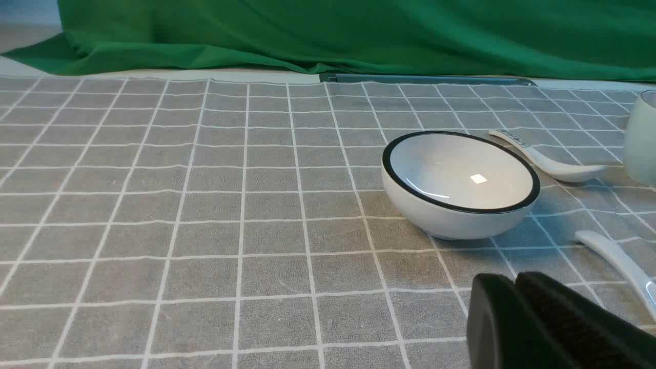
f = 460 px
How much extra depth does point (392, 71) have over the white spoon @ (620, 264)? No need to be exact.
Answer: 0.27 meters
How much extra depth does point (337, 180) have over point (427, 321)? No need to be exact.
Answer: 0.12 meters
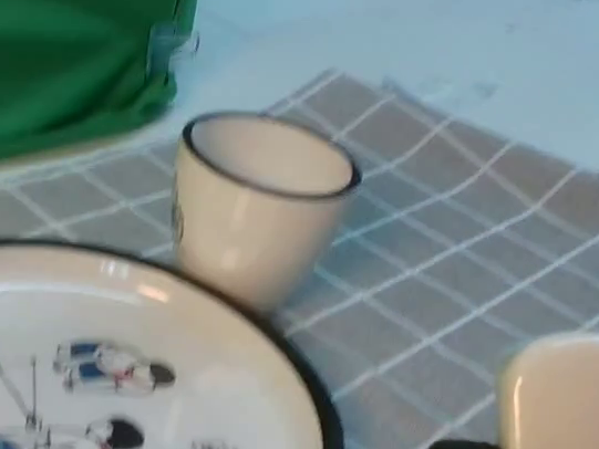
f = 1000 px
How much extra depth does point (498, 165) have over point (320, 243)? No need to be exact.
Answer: 0.23 meters
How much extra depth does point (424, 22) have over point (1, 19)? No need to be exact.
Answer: 0.46 meters
